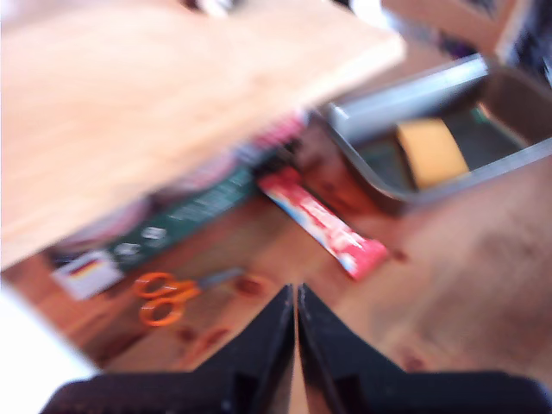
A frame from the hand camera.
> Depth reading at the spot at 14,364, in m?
Approx. 0.222 m.
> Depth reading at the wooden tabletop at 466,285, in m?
Approx. 0.365 m.
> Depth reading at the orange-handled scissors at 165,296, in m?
Approx. 0.356 m.
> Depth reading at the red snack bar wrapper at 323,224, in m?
Approx. 0.390 m.
